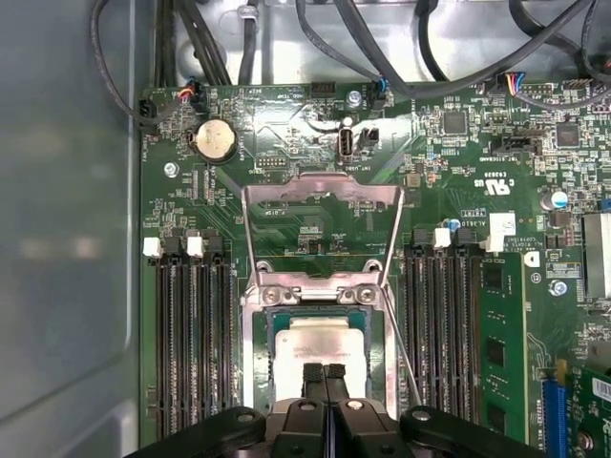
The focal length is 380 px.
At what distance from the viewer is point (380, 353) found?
187 mm

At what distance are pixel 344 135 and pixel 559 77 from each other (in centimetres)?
12.6

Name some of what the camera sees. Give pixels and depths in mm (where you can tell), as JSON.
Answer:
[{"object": "cpu cover", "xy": [285, 188]}, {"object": "green motherboard", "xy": [449, 172], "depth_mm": 193}]

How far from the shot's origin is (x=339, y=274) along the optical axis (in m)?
0.184

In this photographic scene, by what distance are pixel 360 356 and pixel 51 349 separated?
0.126 m

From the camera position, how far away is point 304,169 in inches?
7.51

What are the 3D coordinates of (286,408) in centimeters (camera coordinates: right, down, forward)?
(-0.5, 5.3, 11.5)

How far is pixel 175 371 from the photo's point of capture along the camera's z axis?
18.7 cm

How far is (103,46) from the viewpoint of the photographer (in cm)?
16.5

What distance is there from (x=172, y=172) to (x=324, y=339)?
113 mm

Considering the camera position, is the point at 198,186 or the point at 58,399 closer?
the point at 58,399

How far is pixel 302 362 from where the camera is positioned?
6.95 inches

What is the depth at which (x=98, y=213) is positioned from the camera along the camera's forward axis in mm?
160

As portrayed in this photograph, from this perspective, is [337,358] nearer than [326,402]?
No

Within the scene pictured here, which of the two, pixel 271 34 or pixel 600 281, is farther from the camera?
pixel 271 34

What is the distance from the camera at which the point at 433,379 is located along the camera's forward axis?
185 mm

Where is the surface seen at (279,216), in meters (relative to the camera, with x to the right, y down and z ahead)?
(-0.012, -0.009, 0.193)

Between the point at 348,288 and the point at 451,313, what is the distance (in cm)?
5.2
